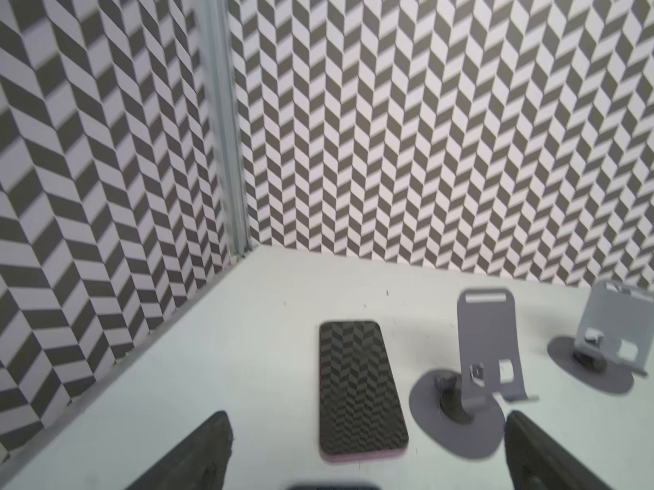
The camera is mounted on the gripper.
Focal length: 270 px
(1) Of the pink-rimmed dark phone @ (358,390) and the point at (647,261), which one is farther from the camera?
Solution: The point at (647,261).
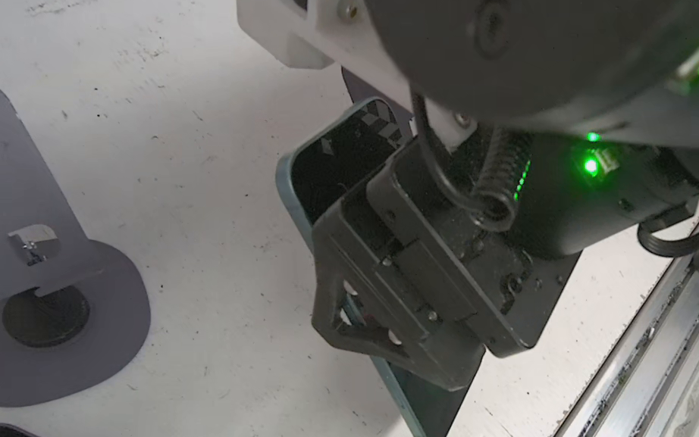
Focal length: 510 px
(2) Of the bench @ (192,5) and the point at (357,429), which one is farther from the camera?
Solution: The bench @ (192,5).
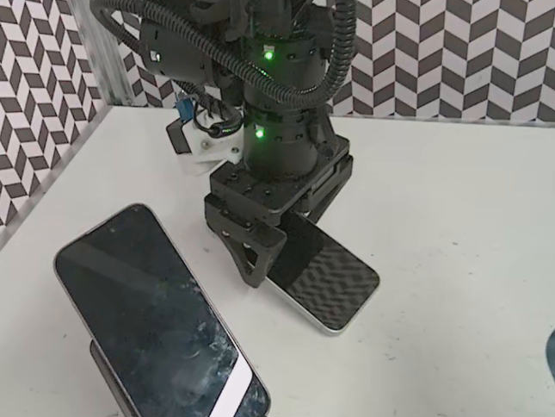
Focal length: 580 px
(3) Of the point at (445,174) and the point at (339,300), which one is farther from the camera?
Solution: The point at (445,174).
